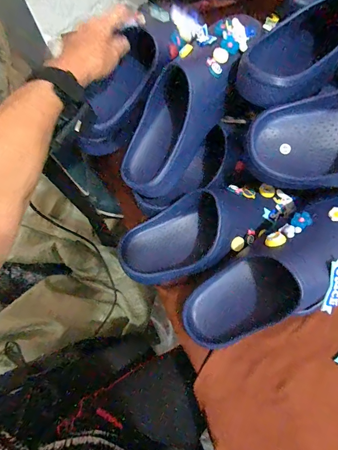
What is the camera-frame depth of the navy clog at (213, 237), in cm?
45.2
